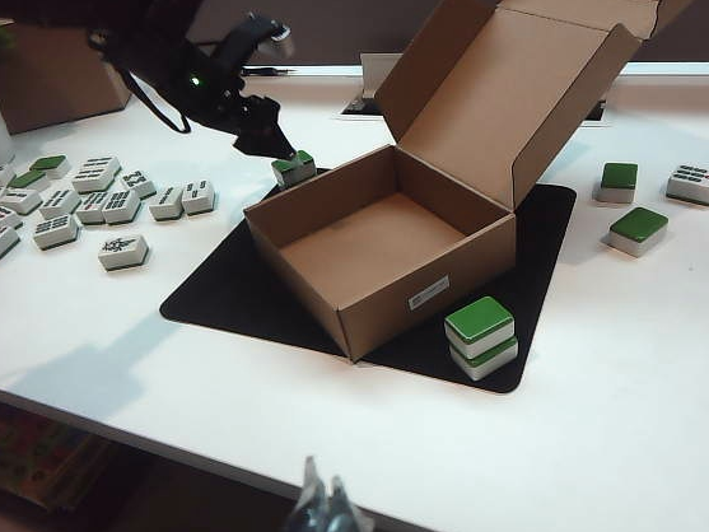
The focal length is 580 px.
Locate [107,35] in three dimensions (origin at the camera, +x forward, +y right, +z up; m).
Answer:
(0.498, -0.206, 0.193)

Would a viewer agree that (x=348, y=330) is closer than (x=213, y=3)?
Yes

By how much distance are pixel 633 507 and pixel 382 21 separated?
773mm

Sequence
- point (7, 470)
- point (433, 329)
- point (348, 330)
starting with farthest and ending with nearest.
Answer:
1. point (7, 470)
2. point (433, 329)
3. point (348, 330)

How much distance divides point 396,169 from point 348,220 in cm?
8.2

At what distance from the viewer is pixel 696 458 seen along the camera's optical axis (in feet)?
1.216

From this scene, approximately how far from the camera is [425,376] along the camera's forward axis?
467mm

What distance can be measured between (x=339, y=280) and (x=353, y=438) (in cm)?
18.1

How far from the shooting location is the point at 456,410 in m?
0.437

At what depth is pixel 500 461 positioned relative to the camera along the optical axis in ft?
1.302

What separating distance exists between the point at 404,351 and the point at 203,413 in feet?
0.569

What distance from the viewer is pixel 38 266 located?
707mm

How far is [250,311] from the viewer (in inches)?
22.39

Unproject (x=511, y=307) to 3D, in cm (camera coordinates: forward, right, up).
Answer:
(50.4, 13.8, -3.6)

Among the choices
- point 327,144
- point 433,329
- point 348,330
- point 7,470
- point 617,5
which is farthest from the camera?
point 7,470

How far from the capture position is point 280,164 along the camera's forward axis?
69.3 centimetres

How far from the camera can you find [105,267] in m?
0.671

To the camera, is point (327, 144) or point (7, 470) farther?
point (7, 470)

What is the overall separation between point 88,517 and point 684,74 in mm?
1360

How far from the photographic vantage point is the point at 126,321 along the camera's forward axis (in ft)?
1.953

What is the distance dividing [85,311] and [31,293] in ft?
0.305

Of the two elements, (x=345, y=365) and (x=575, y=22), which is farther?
(x=575, y=22)

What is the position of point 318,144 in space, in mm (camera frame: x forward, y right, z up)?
(824, -50, 172)
